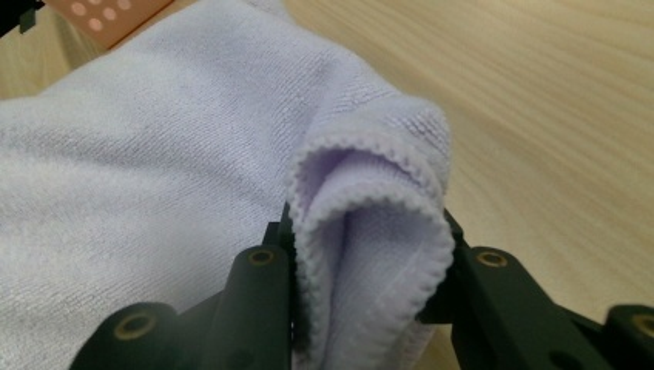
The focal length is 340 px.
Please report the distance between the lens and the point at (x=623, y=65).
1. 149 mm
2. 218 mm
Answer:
1
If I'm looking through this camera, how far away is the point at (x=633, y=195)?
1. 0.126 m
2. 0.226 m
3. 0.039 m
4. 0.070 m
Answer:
1
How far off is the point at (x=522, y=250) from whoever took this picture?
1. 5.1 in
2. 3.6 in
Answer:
1
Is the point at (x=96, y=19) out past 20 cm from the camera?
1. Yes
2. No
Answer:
1
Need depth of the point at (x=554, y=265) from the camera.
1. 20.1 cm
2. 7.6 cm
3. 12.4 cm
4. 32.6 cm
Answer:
3
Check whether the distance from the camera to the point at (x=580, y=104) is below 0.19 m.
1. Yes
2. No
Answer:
1
